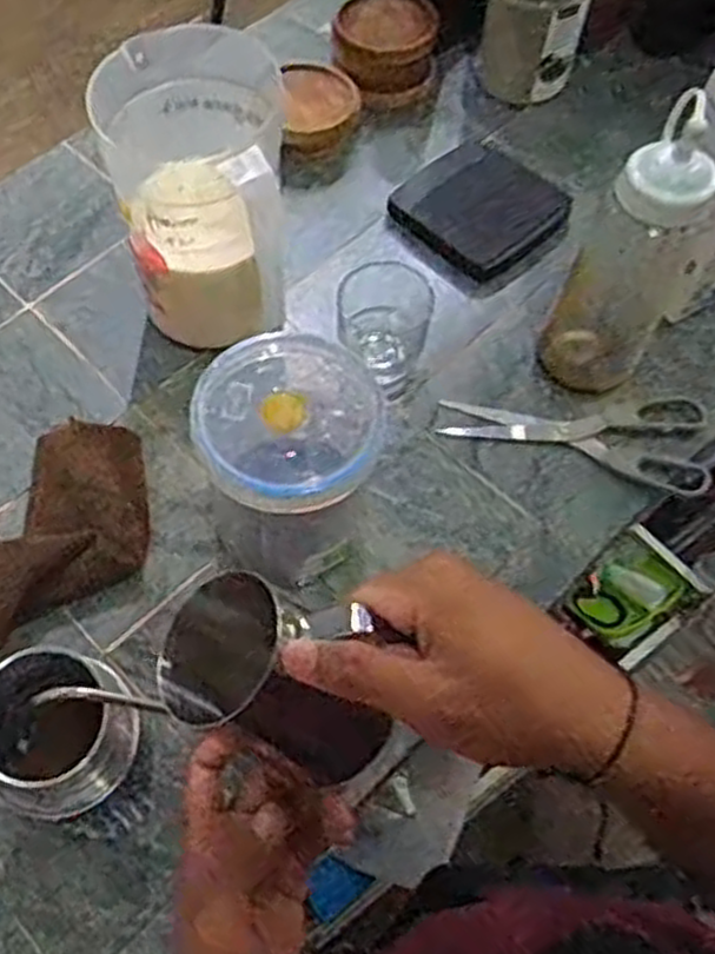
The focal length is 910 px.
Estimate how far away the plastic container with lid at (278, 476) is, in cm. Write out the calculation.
Opposite edges: (289, 331), (289, 590)
Real span across the line of sight ≈ 17.3 cm
Span in the image = 590 - 331 = 259 px
Depth = focal length × real span / span in the image = 910 × 17.3 / 259 = 60.8 cm
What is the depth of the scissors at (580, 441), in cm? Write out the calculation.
Opposite edges: (435, 429), (703, 429)
Real span across the line of sight ≈ 20.4 cm
Span in the image = 703 - 435 = 268 px
Depth = focal length × real span / span in the image = 910 × 20.4 / 268 = 69.3 cm
